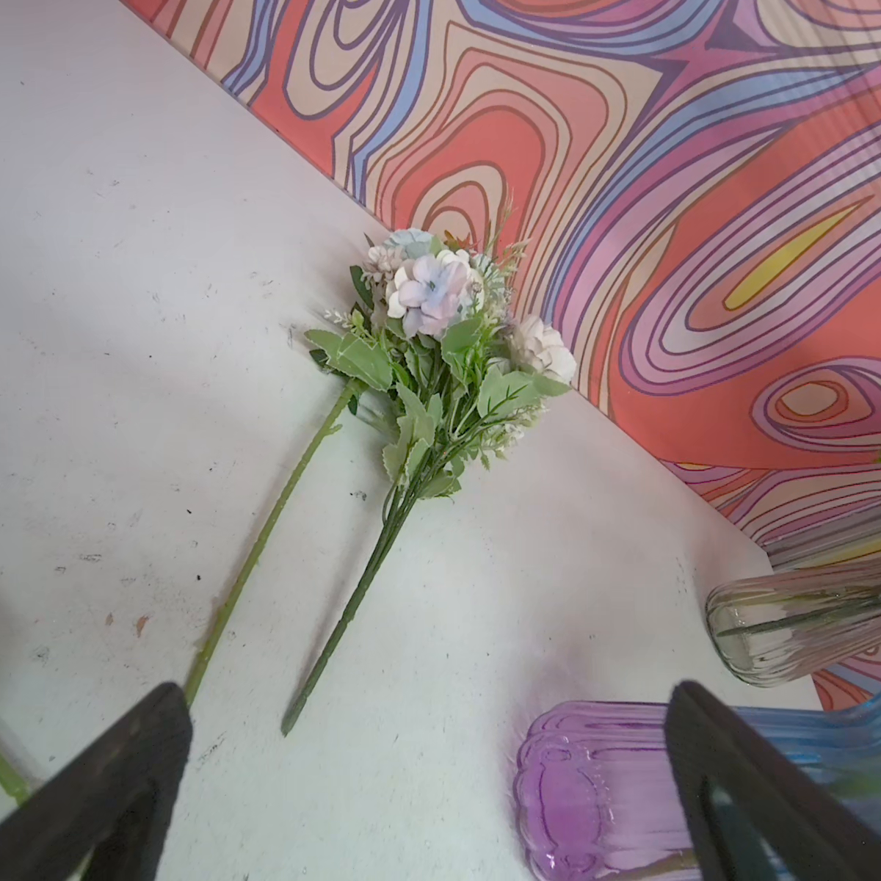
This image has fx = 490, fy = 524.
Tool tip moves 5 in along its heading. Still short of the thin green stem at (x=356, y=383) afterwards?
=> Yep
Would the hand remain short of the rose at (x=537, y=343) following a 13 in forward move along its axis?
=> Nope
Does the hand's line of travel pass the rose at (x=537, y=343) at a distance of 2 in or less?
=> Nope
How much lateral travel brings the tool tip in line with the thin green stem at (x=356, y=383)? Answer in a sentence.
=> In the left-right direction, the thin green stem at (x=356, y=383) is displaced from the claw by 1.8 in to the left.
